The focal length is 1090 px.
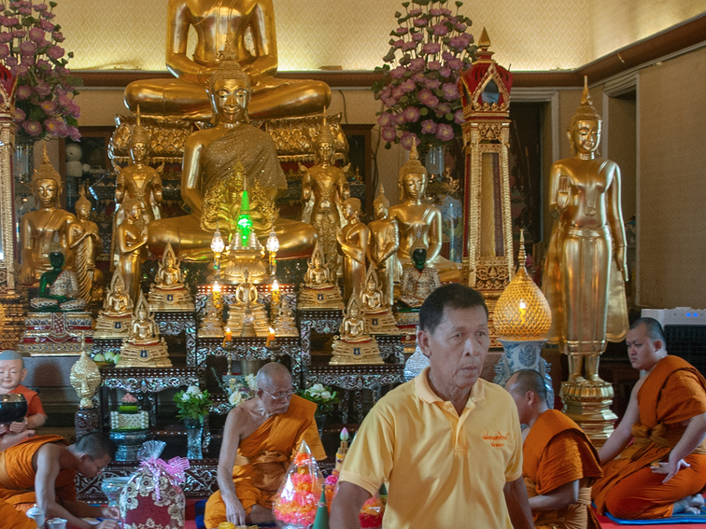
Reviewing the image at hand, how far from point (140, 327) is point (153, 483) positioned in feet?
6.07

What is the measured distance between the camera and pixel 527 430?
488 cm

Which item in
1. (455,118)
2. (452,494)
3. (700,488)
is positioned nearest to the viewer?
(452,494)

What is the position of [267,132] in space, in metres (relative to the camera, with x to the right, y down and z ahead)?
(-0.68, -1.04, 8.72)

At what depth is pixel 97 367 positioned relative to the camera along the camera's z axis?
21.2 feet

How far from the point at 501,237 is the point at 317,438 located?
119 inches

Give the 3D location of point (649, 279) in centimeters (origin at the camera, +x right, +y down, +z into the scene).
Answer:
(269, 16, 1043)

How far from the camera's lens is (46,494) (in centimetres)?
507

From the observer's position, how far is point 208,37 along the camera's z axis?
9.46m

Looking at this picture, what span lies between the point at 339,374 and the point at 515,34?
6189 millimetres

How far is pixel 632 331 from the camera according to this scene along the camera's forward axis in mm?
6026

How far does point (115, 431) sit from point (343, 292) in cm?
220

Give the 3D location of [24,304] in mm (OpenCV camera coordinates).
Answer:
(-2274, 271, 7385)

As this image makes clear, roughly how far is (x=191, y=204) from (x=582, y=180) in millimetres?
2892

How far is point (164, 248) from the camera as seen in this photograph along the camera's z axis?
7.74 meters

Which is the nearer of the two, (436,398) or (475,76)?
(436,398)

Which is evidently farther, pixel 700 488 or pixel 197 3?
pixel 197 3

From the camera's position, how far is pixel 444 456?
2.98m

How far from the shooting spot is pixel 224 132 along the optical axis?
839 centimetres

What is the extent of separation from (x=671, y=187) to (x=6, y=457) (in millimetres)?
6820

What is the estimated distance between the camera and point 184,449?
21.6 ft

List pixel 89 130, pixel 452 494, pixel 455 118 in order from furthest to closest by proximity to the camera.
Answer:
pixel 89 130 → pixel 455 118 → pixel 452 494

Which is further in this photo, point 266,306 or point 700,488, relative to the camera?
point 266,306
